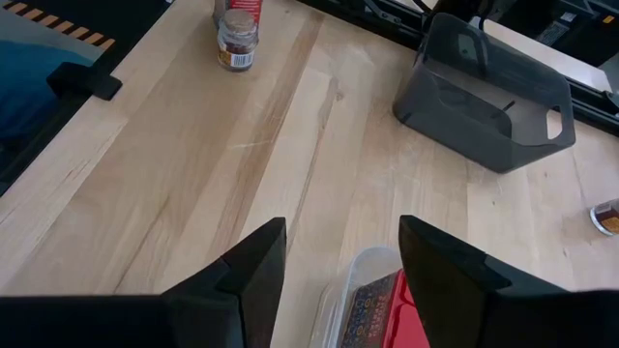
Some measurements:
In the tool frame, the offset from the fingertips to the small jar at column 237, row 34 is 8.6 cm to the left, 7.8 cm up and 25.8 cm forward.
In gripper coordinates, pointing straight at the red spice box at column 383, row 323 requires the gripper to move down.
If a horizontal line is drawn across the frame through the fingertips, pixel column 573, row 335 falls below it.
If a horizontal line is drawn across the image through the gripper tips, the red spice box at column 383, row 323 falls below it.
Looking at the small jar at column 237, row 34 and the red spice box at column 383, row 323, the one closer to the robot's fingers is the red spice box.
